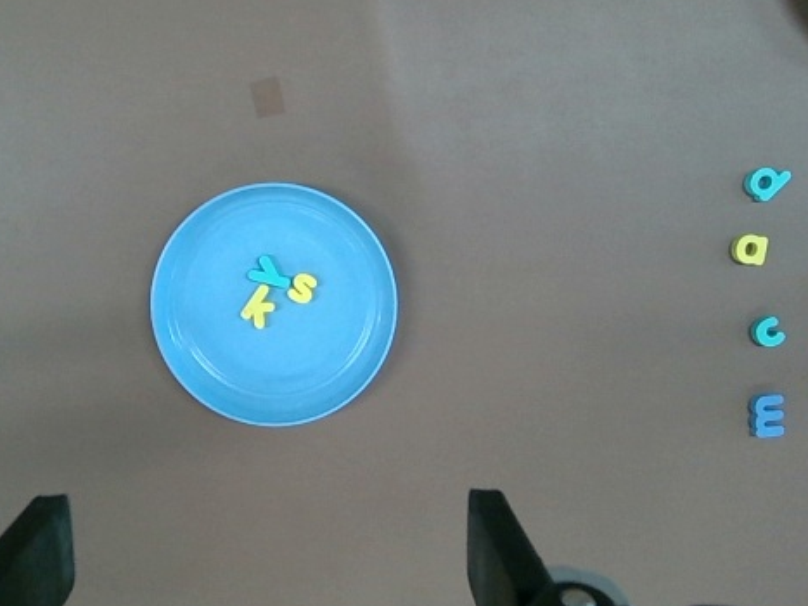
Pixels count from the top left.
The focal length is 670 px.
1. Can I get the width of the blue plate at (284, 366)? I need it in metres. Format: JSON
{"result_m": 0.198}
